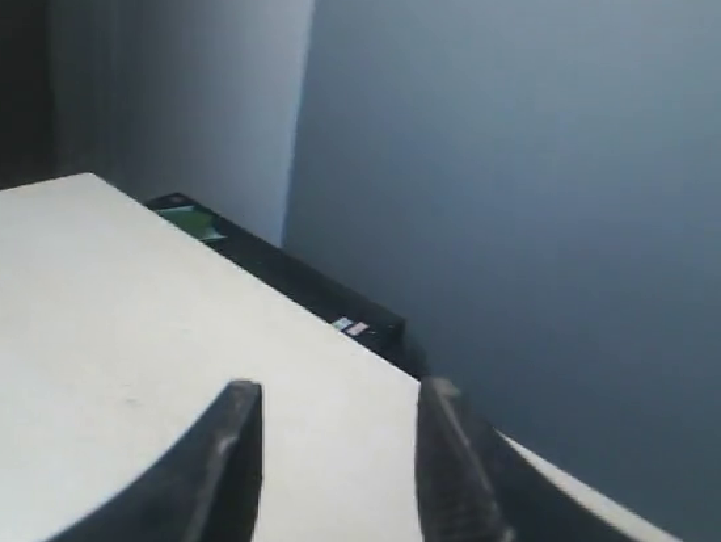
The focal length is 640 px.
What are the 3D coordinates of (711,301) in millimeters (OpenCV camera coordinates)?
(355, 30, 671)

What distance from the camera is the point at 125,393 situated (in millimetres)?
508

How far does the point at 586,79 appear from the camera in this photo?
689mm

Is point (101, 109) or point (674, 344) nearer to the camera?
point (674, 344)

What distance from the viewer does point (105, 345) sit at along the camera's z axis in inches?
21.72

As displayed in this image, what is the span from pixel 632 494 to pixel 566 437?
0.310 feet

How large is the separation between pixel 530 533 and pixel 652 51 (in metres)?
0.671

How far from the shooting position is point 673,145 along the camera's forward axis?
2.135ft

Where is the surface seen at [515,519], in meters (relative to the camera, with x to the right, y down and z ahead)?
(0.018, 0.028, 0.075)

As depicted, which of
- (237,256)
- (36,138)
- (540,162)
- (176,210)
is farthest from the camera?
(36,138)

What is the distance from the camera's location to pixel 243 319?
61.3cm

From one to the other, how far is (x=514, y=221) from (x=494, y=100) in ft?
0.484

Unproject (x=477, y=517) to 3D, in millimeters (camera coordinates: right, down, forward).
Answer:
(14, 30, 81)

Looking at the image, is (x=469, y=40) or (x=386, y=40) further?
(x=386, y=40)

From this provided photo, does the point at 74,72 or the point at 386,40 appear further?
the point at 74,72

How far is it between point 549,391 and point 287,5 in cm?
67.1

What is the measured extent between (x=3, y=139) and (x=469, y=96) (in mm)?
1318

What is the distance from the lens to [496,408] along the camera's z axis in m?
0.913

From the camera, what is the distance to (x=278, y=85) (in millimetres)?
1038

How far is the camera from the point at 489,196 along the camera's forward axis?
81.3cm

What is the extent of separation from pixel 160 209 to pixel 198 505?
1.196 metres

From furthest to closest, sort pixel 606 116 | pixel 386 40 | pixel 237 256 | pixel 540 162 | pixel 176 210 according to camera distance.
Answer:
1. pixel 176 210
2. pixel 237 256
3. pixel 386 40
4. pixel 540 162
5. pixel 606 116

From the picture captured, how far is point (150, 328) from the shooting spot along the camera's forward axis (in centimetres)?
58.1
